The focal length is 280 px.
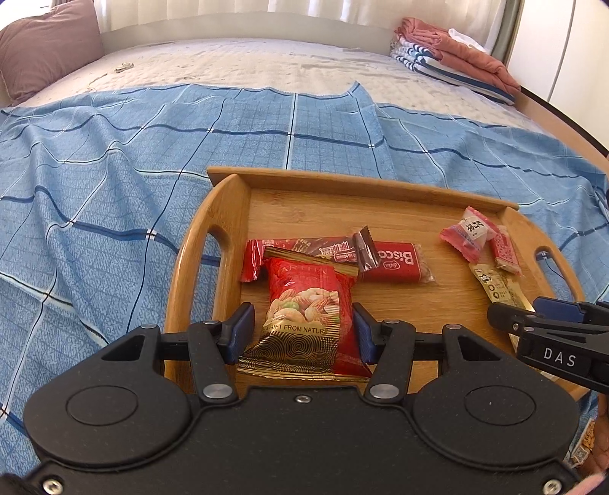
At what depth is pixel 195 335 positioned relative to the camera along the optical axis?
0.291 ft

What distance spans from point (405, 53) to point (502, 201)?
3.715 feet

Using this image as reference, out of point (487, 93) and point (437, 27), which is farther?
point (437, 27)

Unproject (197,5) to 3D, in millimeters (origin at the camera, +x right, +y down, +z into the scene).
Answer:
(-494, -1095, 922)

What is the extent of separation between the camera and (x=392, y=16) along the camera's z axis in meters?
1.045

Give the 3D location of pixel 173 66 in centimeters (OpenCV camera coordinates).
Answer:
(-37.0, -49.5, 64.1)

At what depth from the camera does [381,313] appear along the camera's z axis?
0.602 feet

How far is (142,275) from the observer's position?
17.8 cm

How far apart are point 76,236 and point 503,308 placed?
344mm

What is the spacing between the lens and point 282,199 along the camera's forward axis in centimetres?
24.9

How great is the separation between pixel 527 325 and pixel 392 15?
1.515m

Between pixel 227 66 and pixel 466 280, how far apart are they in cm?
74.5

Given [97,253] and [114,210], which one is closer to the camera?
[97,253]

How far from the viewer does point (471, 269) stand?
219 millimetres

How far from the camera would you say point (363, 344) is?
0.345 feet

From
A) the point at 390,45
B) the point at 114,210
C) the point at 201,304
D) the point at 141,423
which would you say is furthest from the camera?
the point at 390,45

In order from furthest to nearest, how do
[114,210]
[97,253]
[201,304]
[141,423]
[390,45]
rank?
[390,45] > [114,210] > [97,253] > [201,304] > [141,423]

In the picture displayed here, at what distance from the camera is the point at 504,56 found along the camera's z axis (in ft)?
3.299

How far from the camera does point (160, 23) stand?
3.126 feet

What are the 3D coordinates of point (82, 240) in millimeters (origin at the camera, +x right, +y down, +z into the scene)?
(-188, 1, 189)

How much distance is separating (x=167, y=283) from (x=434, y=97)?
33.10 inches

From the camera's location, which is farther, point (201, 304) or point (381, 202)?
point (381, 202)

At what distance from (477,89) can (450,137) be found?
2.752ft
